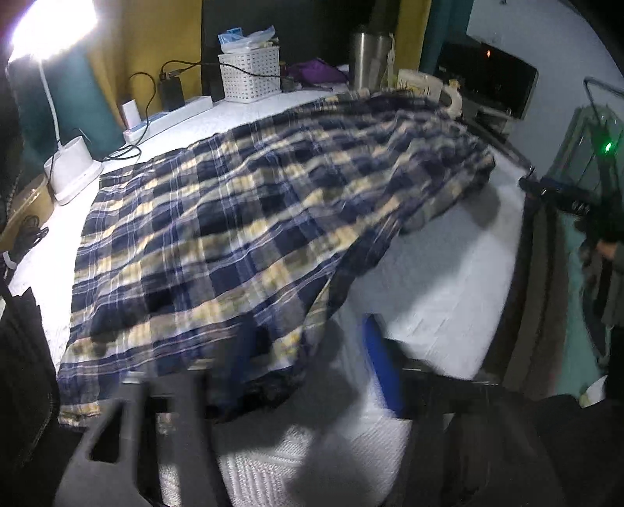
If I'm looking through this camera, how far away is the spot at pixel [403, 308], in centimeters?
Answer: 15.0 centimeters.
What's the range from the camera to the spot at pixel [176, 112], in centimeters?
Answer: 33.9 centimeters.
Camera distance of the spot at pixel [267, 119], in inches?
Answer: 9.3 inches.
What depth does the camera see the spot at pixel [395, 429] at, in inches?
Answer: 4.0 inches.
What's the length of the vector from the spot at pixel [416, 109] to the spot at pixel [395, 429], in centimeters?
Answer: 36.3 centimeters.
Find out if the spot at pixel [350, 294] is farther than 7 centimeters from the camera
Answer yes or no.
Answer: Yes.
